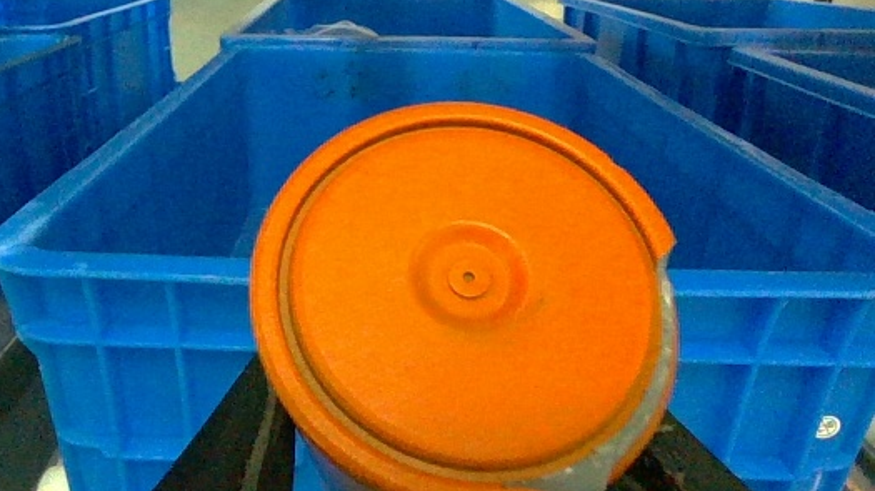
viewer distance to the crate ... 24 inches.
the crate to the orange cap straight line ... 22 inches.
